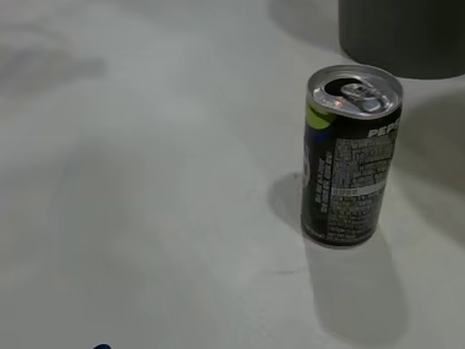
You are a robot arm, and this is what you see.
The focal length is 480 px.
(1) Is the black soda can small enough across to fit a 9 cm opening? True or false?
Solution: true
